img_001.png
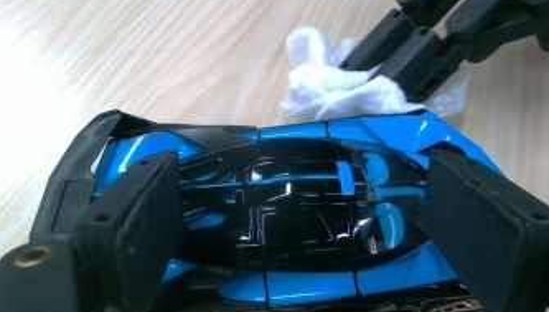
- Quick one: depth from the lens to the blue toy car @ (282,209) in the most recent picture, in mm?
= 93
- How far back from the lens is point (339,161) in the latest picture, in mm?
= 102
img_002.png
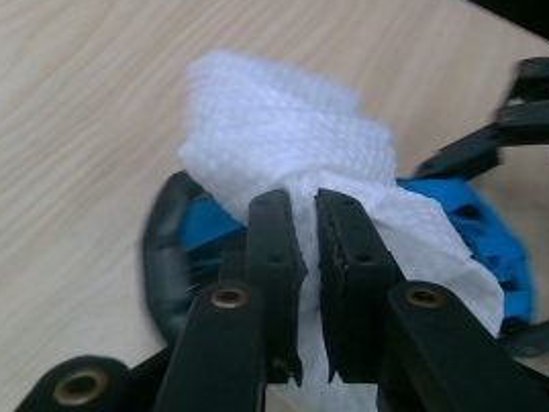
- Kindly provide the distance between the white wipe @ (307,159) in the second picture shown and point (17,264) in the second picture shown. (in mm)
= 113
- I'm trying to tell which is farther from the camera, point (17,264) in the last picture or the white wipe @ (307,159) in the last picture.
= point (17,264) in the last picture
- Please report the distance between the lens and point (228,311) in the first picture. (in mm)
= 91
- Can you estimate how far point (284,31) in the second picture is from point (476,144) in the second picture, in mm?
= 128
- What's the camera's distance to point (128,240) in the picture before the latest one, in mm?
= 64
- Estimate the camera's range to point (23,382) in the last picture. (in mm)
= 132
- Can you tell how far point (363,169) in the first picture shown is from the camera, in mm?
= 105
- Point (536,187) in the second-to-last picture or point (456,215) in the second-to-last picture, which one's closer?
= point (456,215) in the second-to-last picture
